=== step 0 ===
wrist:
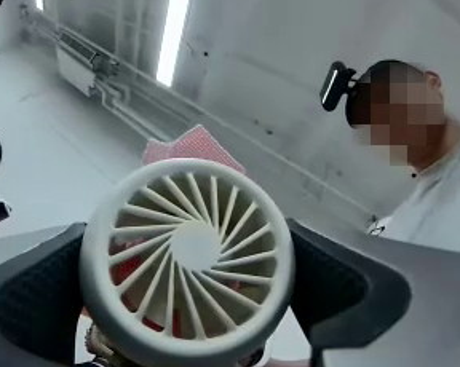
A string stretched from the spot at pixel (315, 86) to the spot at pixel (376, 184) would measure 1.63 m.
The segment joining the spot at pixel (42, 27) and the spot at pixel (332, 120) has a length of 5.12 m.
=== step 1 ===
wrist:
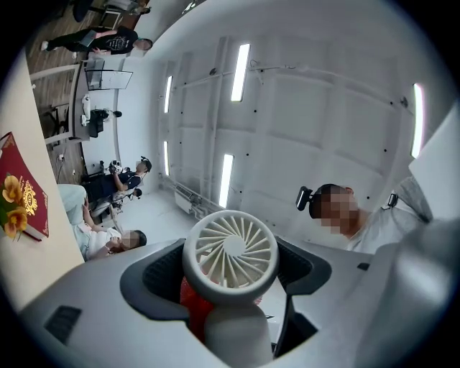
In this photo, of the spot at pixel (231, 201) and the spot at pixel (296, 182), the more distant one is the spot at pixel (231, 201).
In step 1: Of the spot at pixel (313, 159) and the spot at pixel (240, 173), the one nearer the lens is the spot at pixel (313, 159).
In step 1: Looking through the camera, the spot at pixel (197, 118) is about 3.04 m away.
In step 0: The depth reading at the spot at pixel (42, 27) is 2.96 m.
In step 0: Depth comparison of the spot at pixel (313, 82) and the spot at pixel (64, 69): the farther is the spot at pixel (64, 69).
